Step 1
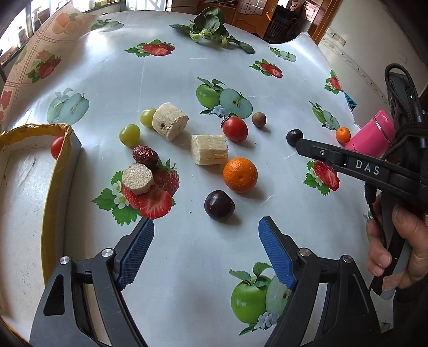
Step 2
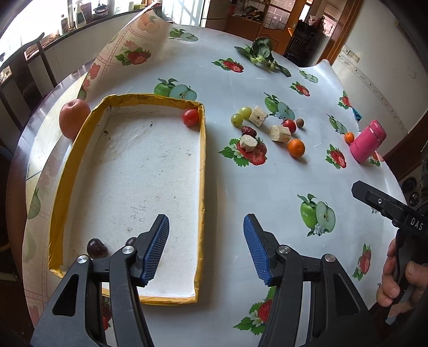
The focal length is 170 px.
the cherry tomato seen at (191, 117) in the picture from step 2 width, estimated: 2.8 cm
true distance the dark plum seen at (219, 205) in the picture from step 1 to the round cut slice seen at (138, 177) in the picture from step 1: 8.0 cm
